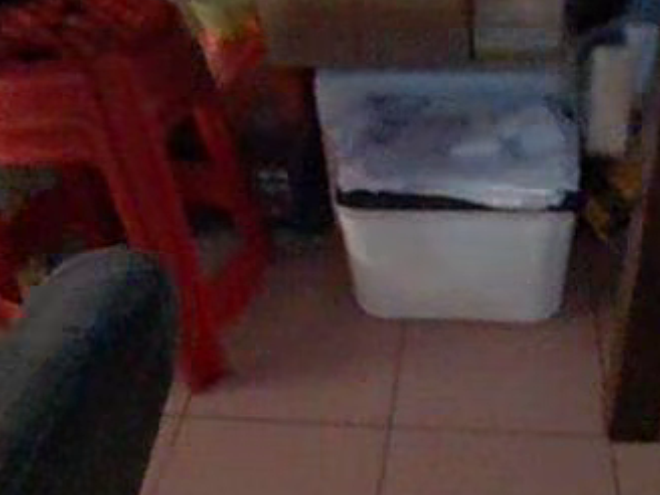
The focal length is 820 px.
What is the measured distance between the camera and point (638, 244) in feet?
2.64

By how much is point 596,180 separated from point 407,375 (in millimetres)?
389

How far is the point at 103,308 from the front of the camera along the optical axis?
85mm

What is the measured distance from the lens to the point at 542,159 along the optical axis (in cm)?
102.3

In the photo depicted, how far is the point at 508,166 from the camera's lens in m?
1.02

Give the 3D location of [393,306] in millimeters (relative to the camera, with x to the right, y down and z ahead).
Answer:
(92, 84, 1181)

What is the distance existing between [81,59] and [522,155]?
53.4 cm

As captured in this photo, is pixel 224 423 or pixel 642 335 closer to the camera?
pixel 642 335

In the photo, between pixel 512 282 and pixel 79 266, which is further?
pixel 512 282

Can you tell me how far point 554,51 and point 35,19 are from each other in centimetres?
69.9

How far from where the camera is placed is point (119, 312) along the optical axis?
3.37 inches

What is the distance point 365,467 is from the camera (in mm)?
1010

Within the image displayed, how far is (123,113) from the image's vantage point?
0.94 meters

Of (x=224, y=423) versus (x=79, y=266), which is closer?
(x=79, y=266)

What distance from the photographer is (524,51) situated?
3.907 ft

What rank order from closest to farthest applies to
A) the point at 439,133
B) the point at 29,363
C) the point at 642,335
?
the point at 29,363 < the point at 642,335 < the point at 439,133

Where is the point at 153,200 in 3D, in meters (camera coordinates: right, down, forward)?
(-0.205, -0.056, 0.990)

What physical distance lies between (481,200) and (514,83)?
226mm

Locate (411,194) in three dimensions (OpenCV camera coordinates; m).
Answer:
(0.103, -0.068, 1.031)

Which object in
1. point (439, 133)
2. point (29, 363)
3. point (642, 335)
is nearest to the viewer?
point (29, 363)

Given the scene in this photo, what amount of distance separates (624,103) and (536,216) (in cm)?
21.4

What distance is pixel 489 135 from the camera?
1.07 meters
